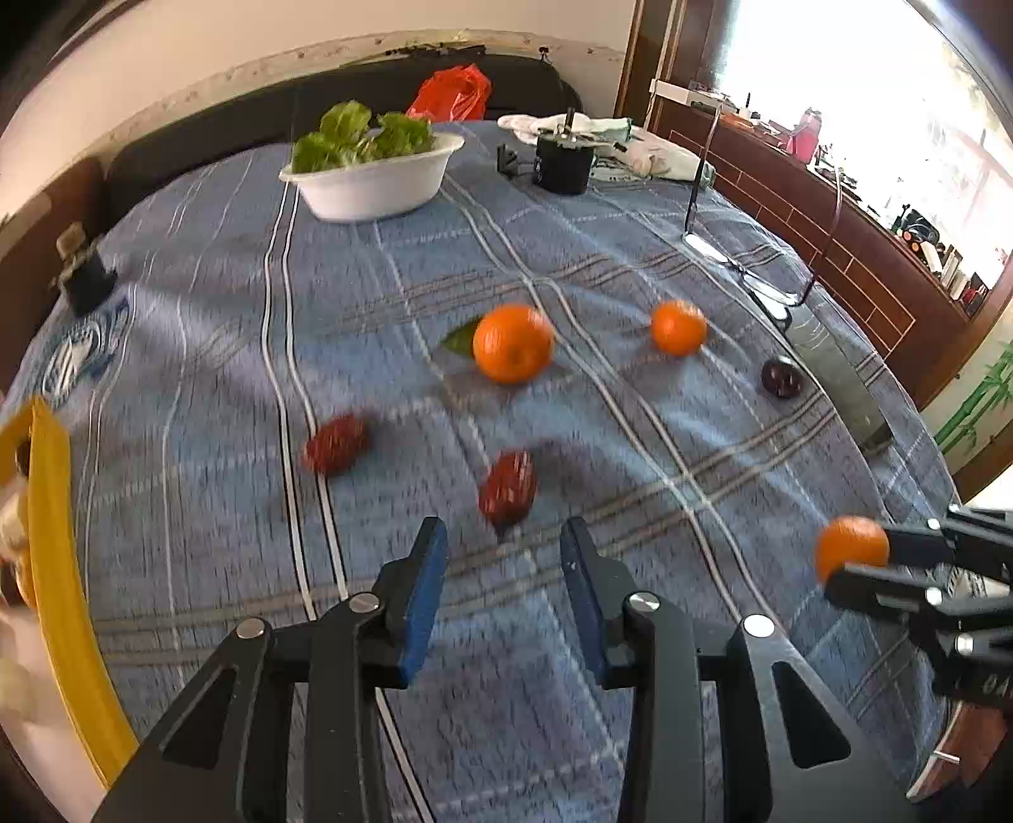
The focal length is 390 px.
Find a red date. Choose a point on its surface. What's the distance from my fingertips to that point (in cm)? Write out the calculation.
Where the fingertips would meet: pixel (504, 527), depth ≈ 13.1 cm
Red date: pixel (507, 486), depth ≈ 14.2 cm
Ahead = object depth - fingertip depth = 14.2 - 13.1 = 1.1 cm
Right of the fingertips ≈ 0.1 cm
Down from the fingertips ≈ -1.3 cm
Straight-line distance = √(ahead² + right² + down²) = √(1.1² + 0.1² + (-1.3)²) = 1.7 cm
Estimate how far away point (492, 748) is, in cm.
9.8
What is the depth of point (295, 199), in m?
0.30
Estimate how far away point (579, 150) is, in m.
0.30
